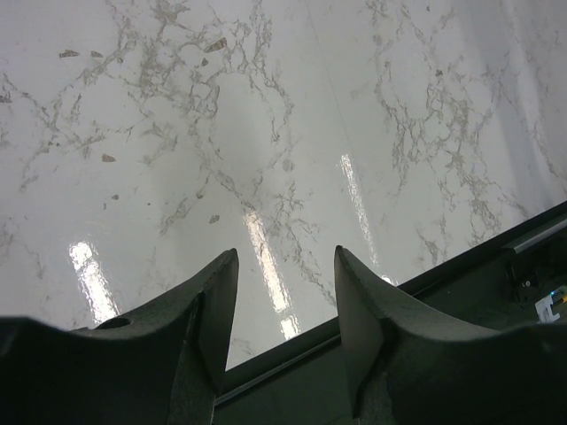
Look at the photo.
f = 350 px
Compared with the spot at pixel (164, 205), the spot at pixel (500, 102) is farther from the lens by 17.0 cm.
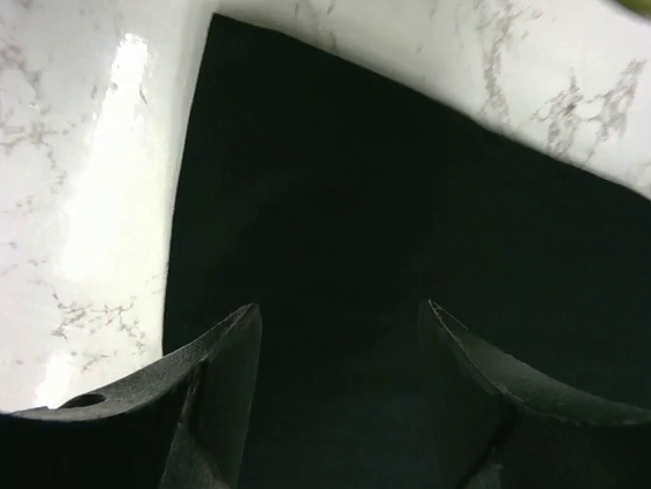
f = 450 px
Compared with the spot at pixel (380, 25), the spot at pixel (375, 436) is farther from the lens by 7.5 cm.
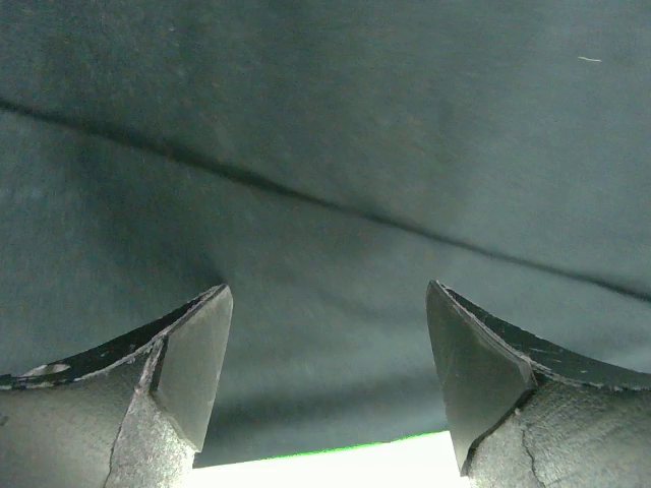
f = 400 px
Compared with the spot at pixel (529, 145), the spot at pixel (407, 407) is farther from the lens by 5.9 cm.
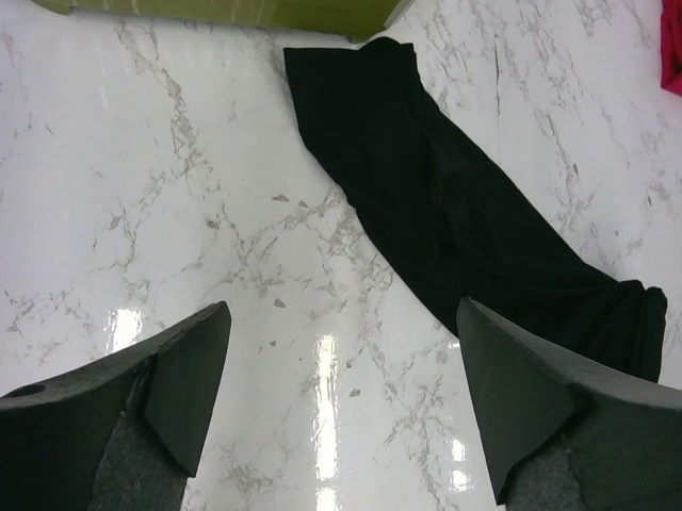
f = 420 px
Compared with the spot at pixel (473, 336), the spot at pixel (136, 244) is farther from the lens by 19.3 cm.
